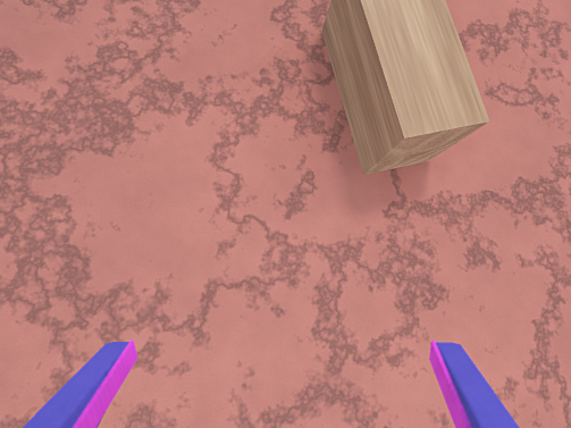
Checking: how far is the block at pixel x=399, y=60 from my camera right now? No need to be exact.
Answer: Around 22 cm.
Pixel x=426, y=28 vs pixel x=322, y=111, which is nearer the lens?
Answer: Pixel x=426, y=28.
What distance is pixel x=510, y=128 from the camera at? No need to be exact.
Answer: Around 30 cm.
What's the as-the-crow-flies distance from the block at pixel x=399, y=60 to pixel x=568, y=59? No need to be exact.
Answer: Around 23 cm.
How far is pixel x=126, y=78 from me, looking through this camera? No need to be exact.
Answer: Around 28 cm.
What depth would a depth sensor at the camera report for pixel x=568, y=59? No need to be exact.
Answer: Around 32 cm.
